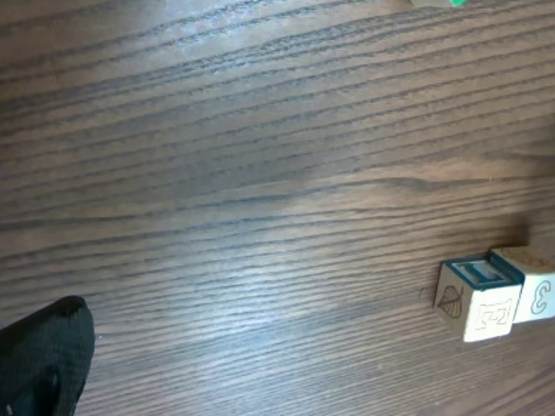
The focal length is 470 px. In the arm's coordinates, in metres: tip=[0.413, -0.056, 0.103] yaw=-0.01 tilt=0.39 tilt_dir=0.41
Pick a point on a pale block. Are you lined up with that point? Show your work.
Pale block: at (545, 279)
Going straight down, the gripper lands at: (233, 165)
Error right in the image ≈ 0.154 m
Error up in the image ≈ -0.069 m
Image right, in the arm's axes = (cos(yaw), sin(yaw)) = (cos(-0.01), sin(-0.01)) = (1.000, -0.010)
Image up, in the arm's axes = (-sin(yaw), cos(yaw)) = (0.010, 1.000)
Move = error right × image right + error up × image up = 0.154 × (1.000, -0.010) + (-0.069) × (0.010, 1.000) = (0.153, -0.071) m
Goal = tip + move = (0.413, -0.056) + (0.153, -0.071) = (0.566, -0.127) m
Distance to move = √(0.153² + (-0.071)²) = 0.169 m
Lined up (within 0.02 m)? 0.169 ≥ 0.02, so no
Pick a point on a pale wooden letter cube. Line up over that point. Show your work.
Pale wooden letter cube: at (478, 292)
Going straight down, the gripper lands at: (233, 165)
Error right in the image ≈ 0.111 m
Error up in the image ≈ -0.068 m
Image right, in the arm's axes = (cos(yaw), sin(yaw)) = (cos(-0.01), sin(-0.01)) = (1.000, -0.010)
Image up, in the arm's axes = (-sin(yaw), cos(yaw)) = (0.010, 1.000)
Move = error right × image right + error up × image up = 0.111 × (1.000, -0.010) + (-0.068) × (0.010, 1.000) = (0.110, -0.069) m
Goal = tip + move = (0.413, -0.056) + (0.110, -0.069) = (0.523, -0.125) m
Distance to move = √(0.110² + (-0.069)²) = 0.130 m
Lined up before moving (within 0.02 m)? 0.130 ≥ 0.02, so no
